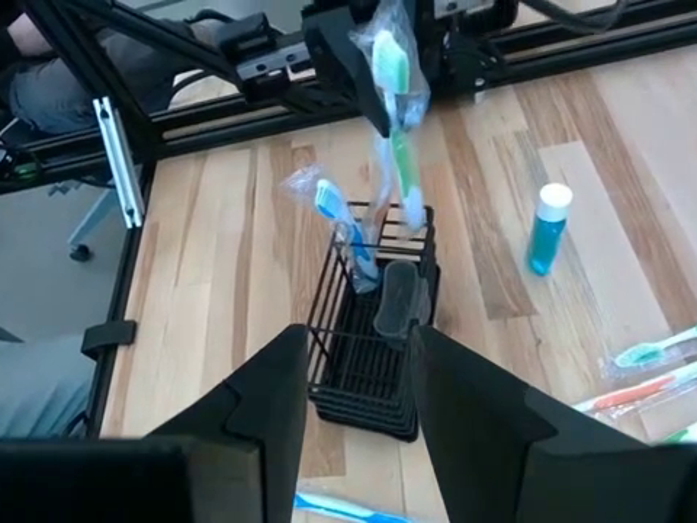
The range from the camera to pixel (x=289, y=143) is 580 mm.
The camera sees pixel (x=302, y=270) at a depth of 476 mm.
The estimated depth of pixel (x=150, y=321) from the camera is 478 mm.
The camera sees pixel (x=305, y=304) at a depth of 455 mm.
